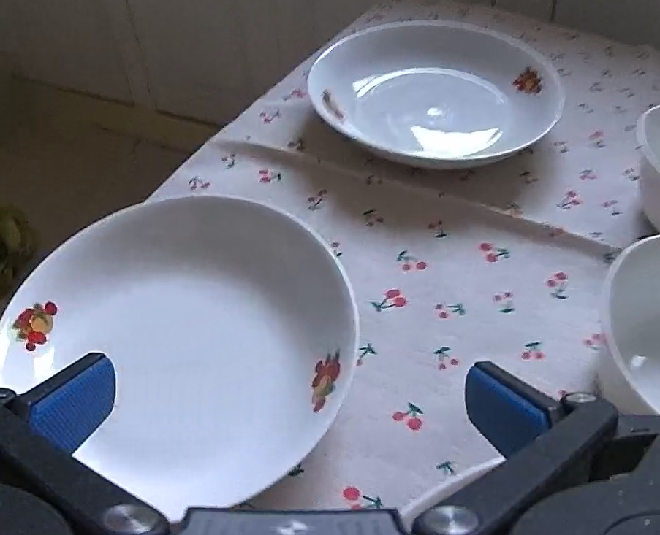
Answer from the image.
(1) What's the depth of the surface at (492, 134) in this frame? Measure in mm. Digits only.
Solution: 361
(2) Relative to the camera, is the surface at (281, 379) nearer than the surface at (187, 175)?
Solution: yes
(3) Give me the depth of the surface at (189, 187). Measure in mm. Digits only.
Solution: 348
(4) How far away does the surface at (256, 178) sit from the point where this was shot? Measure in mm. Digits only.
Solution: 350
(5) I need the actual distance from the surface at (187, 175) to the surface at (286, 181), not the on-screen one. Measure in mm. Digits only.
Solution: 70
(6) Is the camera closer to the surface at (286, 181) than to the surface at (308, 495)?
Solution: no
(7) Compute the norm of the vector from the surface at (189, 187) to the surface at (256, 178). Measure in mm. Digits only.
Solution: 45
